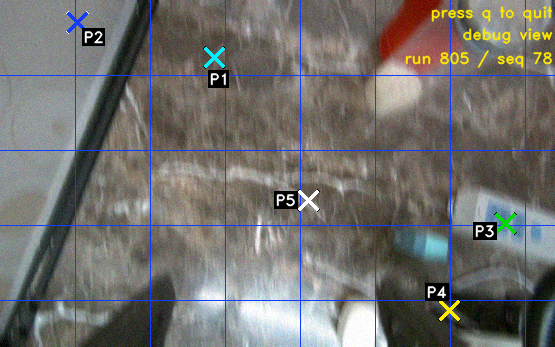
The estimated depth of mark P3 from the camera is 28.2 centimeters.
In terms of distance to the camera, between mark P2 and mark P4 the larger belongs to mark P4.
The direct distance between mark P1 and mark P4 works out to 46.5 centimeters.
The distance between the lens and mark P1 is 28.7 centimeters.
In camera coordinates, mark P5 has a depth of 28.7 centimeters.
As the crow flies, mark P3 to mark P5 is 26.0 centimeters.
